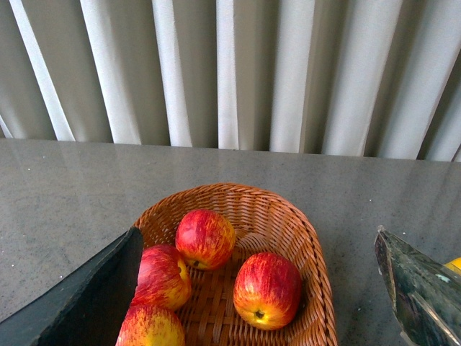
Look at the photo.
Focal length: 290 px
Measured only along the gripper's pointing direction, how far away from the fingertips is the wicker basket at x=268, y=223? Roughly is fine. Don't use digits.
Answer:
two hundred fifty-one millimetres
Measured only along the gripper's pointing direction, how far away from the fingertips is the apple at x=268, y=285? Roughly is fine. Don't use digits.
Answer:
one hundred seven millimetres
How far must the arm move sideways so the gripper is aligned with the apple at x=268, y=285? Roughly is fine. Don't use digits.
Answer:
right: twenty-eight millimetres
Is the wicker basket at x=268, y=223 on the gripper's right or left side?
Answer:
right
